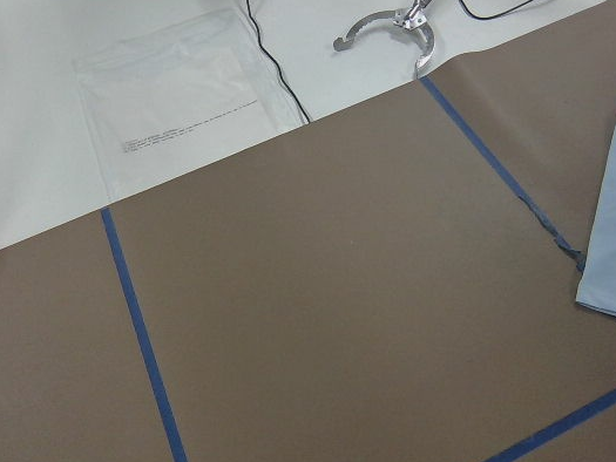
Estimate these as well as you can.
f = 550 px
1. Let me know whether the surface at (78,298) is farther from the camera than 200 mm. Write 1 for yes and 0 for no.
1
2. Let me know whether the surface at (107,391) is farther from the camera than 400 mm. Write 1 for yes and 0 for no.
1
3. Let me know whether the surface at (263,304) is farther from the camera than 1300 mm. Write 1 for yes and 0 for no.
0
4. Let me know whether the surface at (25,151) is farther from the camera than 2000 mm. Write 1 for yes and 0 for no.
0
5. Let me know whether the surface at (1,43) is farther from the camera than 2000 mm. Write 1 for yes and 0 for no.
0
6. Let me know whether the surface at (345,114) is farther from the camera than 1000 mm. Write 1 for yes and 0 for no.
0
